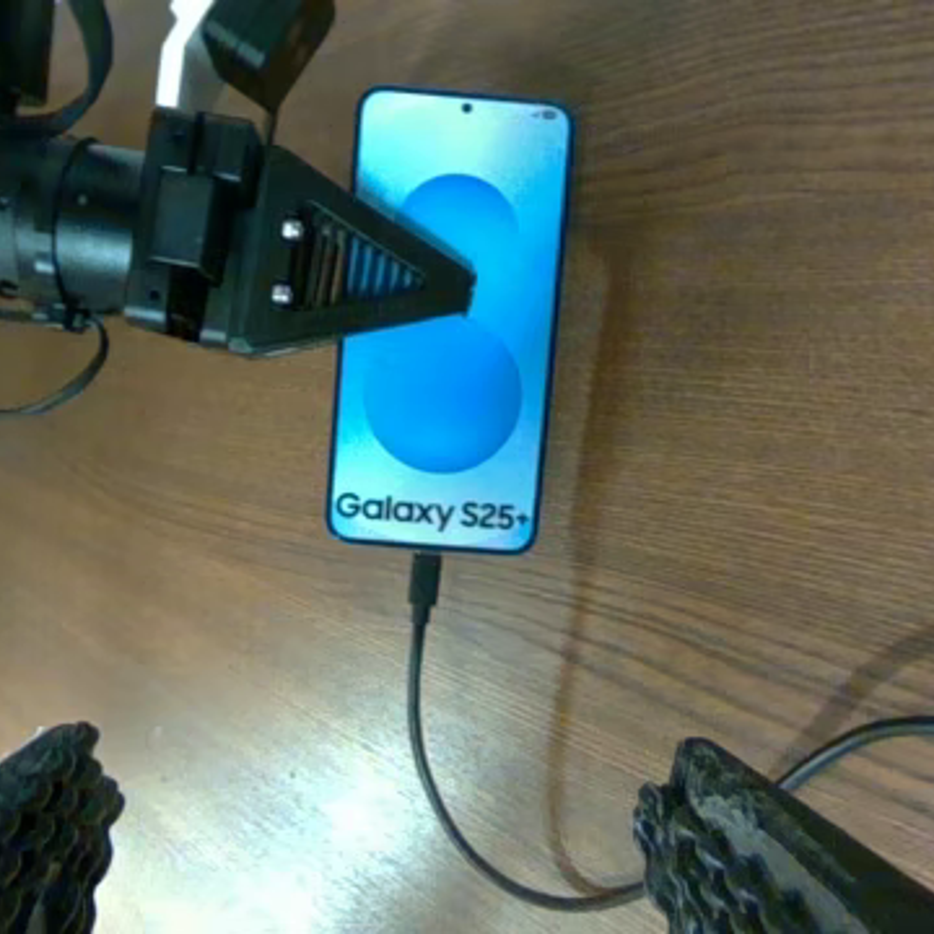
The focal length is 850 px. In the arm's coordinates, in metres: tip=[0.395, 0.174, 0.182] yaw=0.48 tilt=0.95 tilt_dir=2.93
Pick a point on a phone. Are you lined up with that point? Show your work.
Phone: pixel (460, 154)
Spot straight below the gripper: (914, 651)
Offset right in the image ~ -0.111 m
Offset up in the image ~ 0.161 m
Image right, in the arm's axes = (cos(yaw), sin(yaw)) = (cos(0.48), sin(0.48)) = (0.887, 0.462)
Image up, in the arm's axes = (-sin(yaw), cos(yaw)) = (-0.462, 0.887)
Move = offset right * image right + offset up * image up = -0.111 * (0.887, 0.462) + 0.161 * (-0.462, 0.887) = (-0.173, 0.092) m
New position = tip + move = (0.395, 0.174) + (-0.173, 0.092) = (0.222, 0.266) m
Length of the move = sqrt((-0.173)**2 + 0.092**2) = 0.196 m
Lined up (within 0.02 m)? 0.196 >= 0.02, so no
